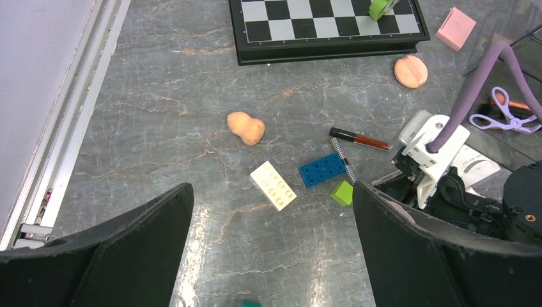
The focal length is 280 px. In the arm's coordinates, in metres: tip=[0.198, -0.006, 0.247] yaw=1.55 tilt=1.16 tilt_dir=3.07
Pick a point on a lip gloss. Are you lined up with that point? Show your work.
Lip gloss: pixel (339, 133)
Where the gripper would land if lowered straight down: (251, 215)
Offset right in the image ≈ 0.130 m
Offset up in the image ≈ 0.119 m
Image right, in the arm's axes = (cos(yaw), sin(yaw)) = (cos(1.55), sin(1.55)) = (0.021, 1.000)
Image up, in the arm's axes = (-sin(yaw), cos(yaw)) = (-1.000, 0.021)
Move = offset right * image right + offset up * image up = 0.130 * (0.021, 1.000) + 0.119 * (-1.000, 0.021) = (-0.116, 0.132) m
Target = tip + move = (0.198, -0.006) + (-0.116, 0.132) = (0.082, 0.126) m
Length of the move = sqrt((-0.116)^2 + 0.132^2) = 0.176 m
Lined up (within 0.02 m)? 0.176 >= 0.02, so no
